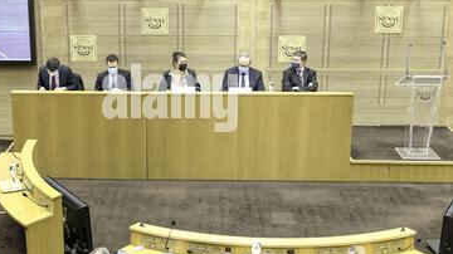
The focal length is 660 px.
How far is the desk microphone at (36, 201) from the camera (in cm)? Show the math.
Edges: (22, 192), (47, 207)
Real span across the view ≈ 27.1 cm
Apparent span = √((47 − 22)² + (207 − 192)²) = 29 px
Depth = focal length × real span ÷ apparent span = 660 × 27.1 ÷ 29 = 616.8 cm
